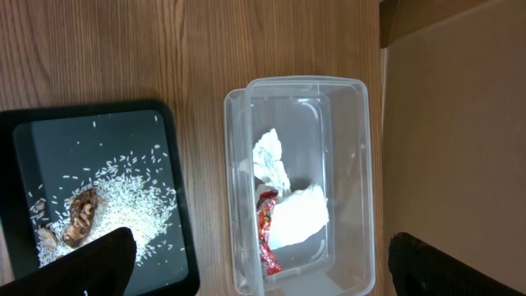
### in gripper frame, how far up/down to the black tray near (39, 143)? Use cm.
The up/down offset of the black tray near (39, 143) from the tool axis, in the gripper's own frame, is 6.0 cm down.

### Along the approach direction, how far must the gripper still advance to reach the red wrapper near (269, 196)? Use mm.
240 mm.

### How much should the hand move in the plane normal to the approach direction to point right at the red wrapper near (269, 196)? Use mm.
In the end effector's frame, pointing the fingers straight at the red wrapper near (269, 196) calls for a shift of 7 mm to the right and 155 mm down.

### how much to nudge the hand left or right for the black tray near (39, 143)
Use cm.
About 26.8 cm to the left, I think.

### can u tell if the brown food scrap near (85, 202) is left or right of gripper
That's left.

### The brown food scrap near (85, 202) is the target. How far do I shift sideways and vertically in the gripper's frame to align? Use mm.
You'd move 217 mm to the left and 127 mm down.

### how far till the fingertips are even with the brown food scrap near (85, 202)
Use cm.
I'd say 18.7 cm.

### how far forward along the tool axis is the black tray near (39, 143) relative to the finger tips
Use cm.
Estimated 21.3 cm.

